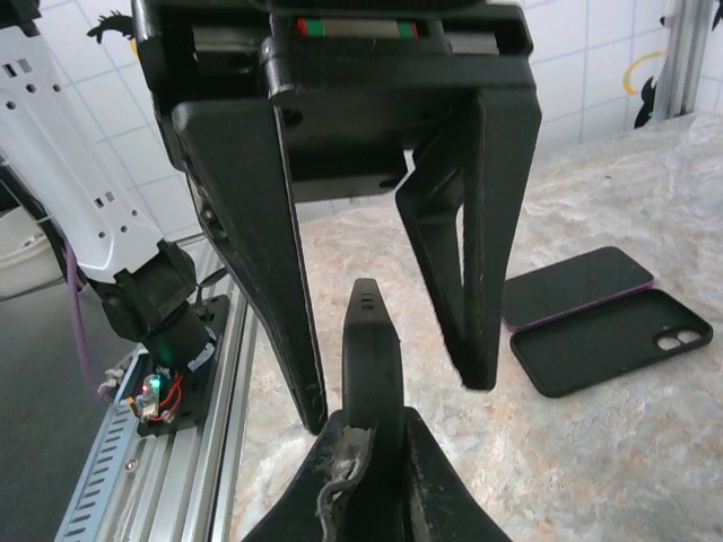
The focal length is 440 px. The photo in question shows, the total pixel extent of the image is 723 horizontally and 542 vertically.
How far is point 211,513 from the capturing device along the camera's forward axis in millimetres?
354

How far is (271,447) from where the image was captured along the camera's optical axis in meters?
0.385

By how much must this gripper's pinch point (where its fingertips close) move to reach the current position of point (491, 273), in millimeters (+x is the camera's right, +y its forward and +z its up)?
(31, 21, 34)

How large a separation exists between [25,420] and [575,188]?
730 millimetres

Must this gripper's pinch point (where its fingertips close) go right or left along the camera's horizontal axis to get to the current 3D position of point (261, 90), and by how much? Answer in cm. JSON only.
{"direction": "left", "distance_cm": 2.7}

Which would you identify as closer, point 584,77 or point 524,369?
point 524,369

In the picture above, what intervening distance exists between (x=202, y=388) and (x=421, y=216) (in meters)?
0.378

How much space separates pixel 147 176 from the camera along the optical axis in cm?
69.7

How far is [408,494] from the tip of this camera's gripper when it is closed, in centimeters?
2.3

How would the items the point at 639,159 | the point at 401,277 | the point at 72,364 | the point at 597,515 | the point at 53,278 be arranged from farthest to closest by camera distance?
1. the point at 53,278
2. the point at 639,159
3. the point at 72,364
4. the point at 401,277
5. the point at 597,515

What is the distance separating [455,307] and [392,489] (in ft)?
0.237

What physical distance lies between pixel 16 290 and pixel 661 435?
0.932 meters

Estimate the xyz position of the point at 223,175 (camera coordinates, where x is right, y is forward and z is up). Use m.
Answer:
(-0.030, 0.092, 0.020)

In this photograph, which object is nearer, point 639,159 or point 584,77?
point 639,159

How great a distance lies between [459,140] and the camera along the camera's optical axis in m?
0.122

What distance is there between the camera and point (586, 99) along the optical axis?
71.2cm

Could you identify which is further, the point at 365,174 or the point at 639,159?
the point at 639,159

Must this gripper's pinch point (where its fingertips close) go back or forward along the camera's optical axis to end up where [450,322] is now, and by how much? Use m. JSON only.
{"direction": "forward", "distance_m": 0.042}

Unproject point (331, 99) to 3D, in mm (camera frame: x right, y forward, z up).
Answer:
(-8, 103, 40)

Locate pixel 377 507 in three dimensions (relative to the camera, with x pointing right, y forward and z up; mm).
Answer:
(2, 74, -40)

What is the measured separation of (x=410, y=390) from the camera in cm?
39.6

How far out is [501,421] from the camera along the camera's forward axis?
348mm

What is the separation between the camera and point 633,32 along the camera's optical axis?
26.04 inches

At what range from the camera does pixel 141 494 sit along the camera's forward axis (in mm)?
382

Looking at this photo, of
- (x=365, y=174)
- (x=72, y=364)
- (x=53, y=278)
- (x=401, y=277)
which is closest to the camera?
(x=365, y=174)

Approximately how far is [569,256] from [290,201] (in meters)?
0.453

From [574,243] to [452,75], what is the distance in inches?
17.50
